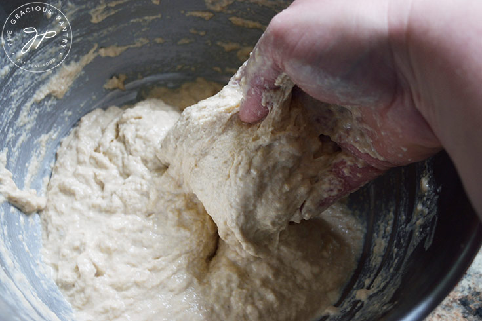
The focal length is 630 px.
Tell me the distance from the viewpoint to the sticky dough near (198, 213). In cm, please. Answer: about 42.6 cm
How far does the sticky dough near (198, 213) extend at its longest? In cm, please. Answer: about 20.0 cm
